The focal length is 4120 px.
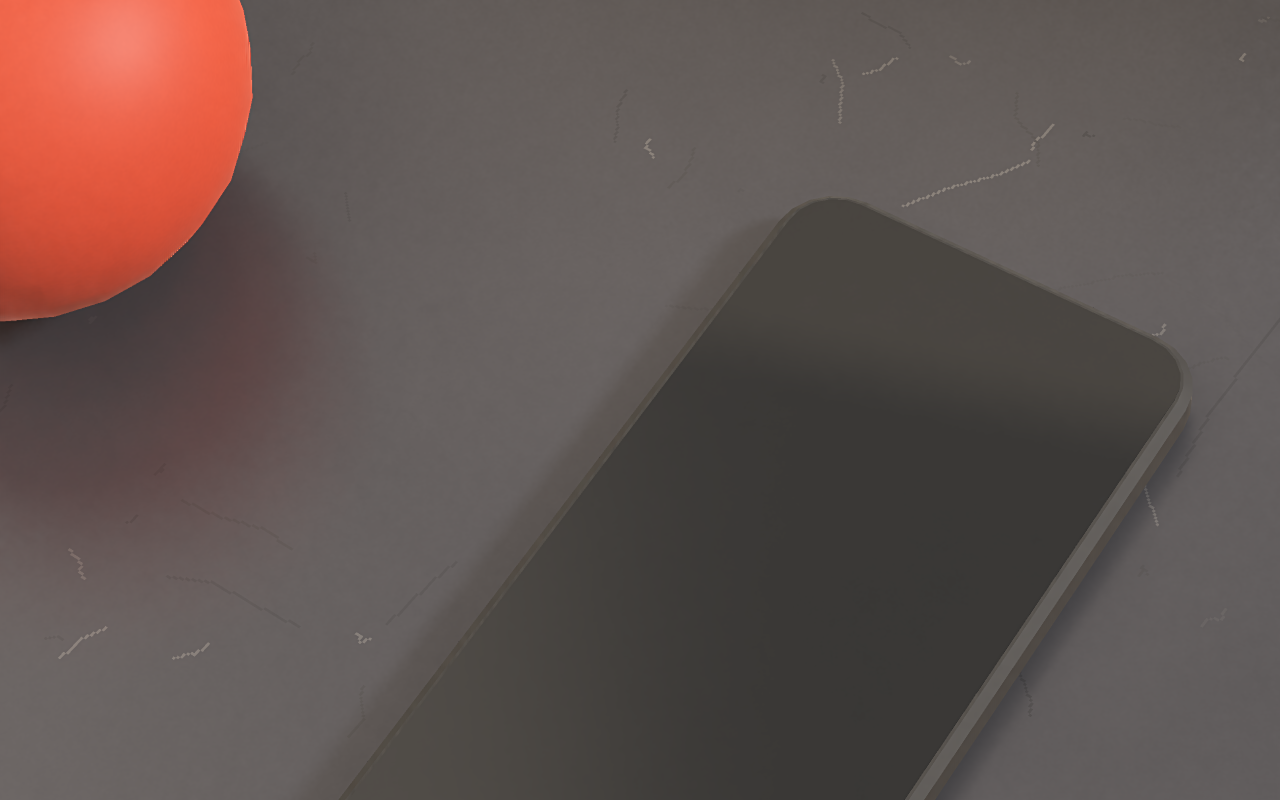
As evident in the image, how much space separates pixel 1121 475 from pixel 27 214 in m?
0.171

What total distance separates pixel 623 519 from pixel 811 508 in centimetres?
2.9

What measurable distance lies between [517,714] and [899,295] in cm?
9.6

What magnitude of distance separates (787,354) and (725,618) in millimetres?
50

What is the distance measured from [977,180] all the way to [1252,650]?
9.9 cm

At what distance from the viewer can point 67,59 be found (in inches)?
24.27

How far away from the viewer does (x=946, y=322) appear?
0.650 m

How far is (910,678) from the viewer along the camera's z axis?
2.008 ft

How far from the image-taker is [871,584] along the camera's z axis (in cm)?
62.2

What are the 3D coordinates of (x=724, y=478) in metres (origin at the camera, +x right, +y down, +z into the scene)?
(0.013, 0.012, 0.634)

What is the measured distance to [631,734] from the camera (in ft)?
1.997

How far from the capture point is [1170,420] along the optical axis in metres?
0.638

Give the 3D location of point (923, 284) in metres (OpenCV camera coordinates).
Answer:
(0.045, -0.018, 0.654)

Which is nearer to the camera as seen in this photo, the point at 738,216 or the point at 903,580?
the point at 903,580

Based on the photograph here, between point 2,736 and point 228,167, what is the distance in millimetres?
97

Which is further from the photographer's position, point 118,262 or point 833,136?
point 833,136

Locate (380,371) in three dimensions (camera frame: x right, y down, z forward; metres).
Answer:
(-0.042, -0.005, 0.659)

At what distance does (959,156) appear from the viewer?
2.229ft

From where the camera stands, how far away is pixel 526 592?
624 mm

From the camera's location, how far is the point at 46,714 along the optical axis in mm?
625
